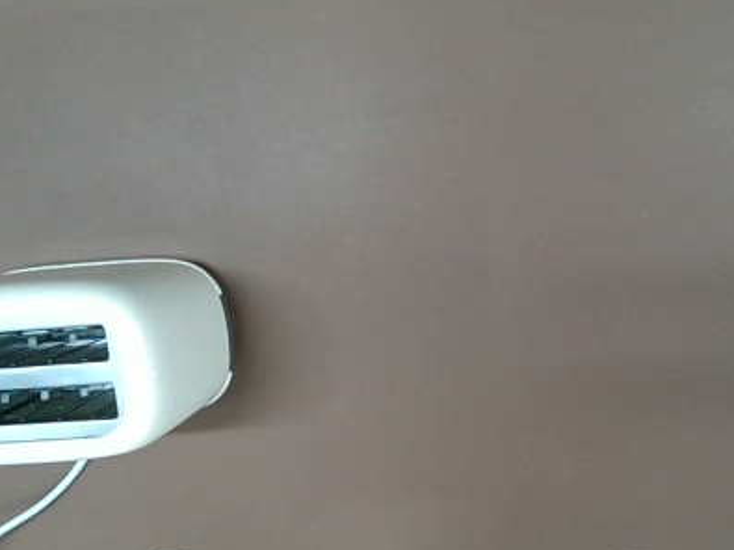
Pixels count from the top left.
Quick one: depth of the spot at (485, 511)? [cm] 65.1 centimeters
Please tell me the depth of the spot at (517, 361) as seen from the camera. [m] 0.632 meters
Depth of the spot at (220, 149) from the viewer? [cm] 65.3 centimeters
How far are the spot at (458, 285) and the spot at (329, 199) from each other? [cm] 13.4 centimeters
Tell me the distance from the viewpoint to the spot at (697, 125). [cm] 58.9 centimeters
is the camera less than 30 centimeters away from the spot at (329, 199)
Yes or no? No
